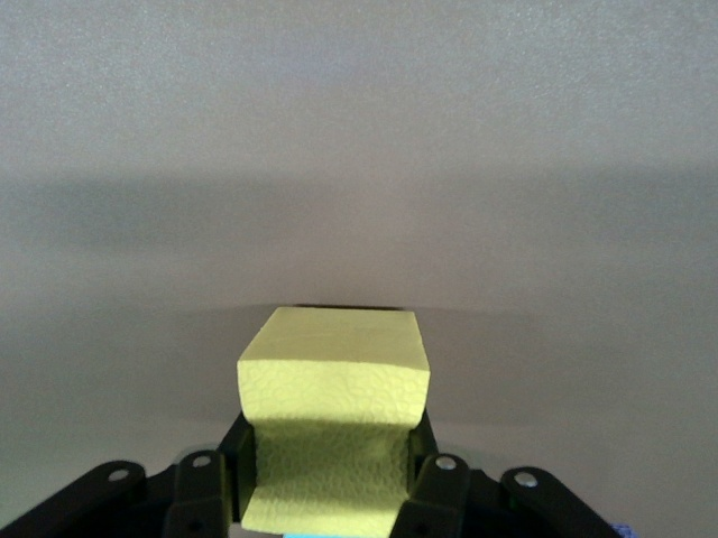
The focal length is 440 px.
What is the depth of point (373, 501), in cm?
13.8
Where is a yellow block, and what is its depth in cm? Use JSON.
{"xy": [334, 380], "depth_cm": 13.0}
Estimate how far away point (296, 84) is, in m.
0.168
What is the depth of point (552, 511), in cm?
9.5
